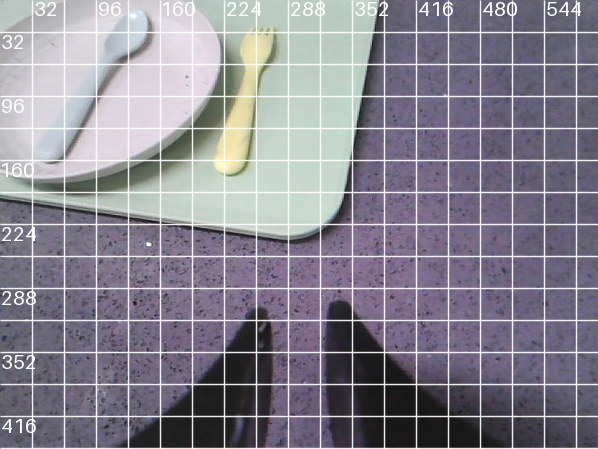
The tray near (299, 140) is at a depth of 33.0 cm.
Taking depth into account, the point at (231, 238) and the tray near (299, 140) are 9.0 cm apart.
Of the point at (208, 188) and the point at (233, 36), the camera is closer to the point at (208, 188).
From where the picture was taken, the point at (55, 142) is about 32.5 cm away.
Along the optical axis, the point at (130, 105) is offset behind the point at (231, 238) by 6.0 cm.
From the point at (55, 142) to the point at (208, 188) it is 11.5 cm.
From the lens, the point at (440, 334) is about 25.1 cm away.
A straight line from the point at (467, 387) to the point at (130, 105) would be 29.7 cm long.
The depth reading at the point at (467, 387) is 23.6 cm.
